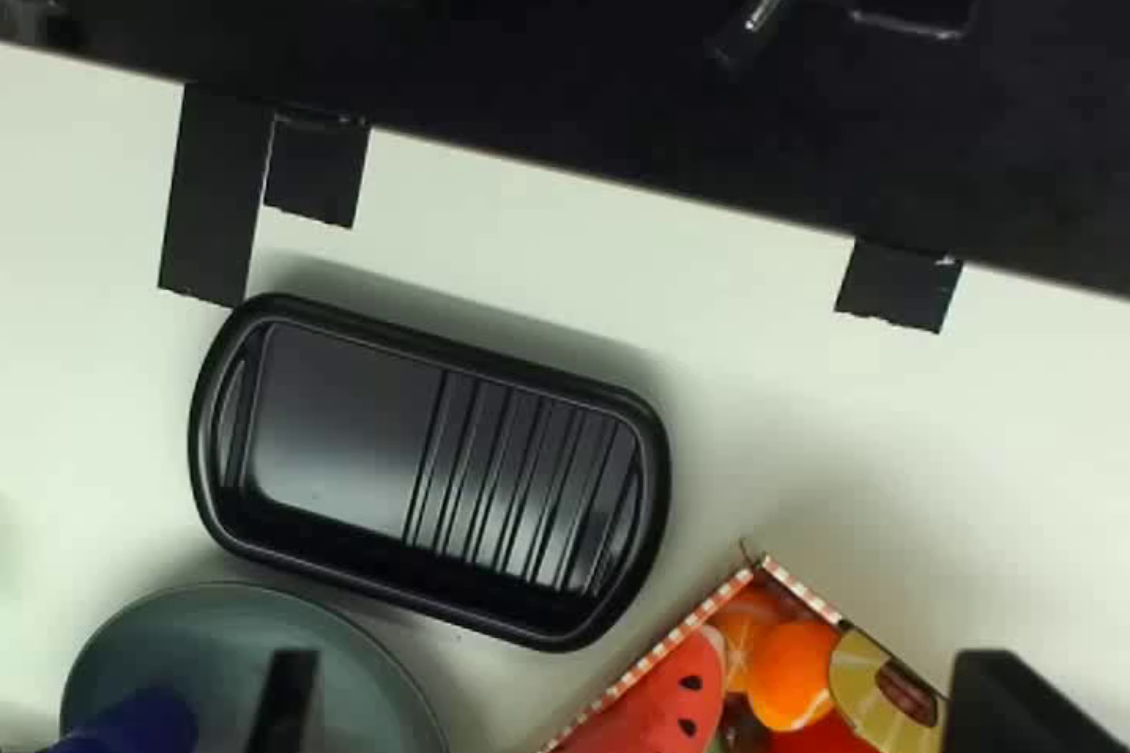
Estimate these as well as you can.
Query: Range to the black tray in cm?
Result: approximately 64.3 cm
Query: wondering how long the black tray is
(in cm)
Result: approximately 25.9 cm
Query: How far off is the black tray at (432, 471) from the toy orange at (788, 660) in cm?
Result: approximately 21.5 cm
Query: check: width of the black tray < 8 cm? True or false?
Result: false
